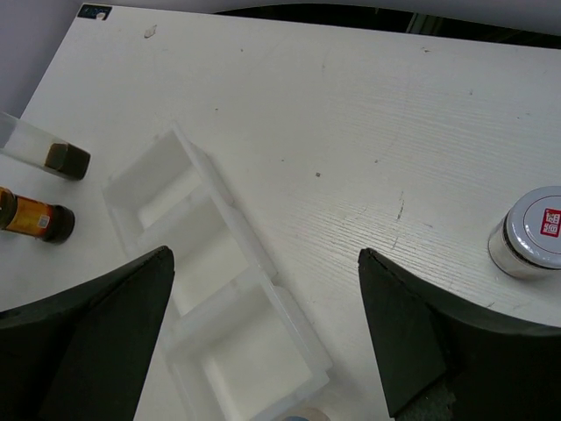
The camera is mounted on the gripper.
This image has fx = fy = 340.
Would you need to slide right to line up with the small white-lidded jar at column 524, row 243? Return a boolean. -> true
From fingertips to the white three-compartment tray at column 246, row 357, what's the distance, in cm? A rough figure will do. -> 30
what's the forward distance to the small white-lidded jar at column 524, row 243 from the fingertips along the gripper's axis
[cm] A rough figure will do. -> 7
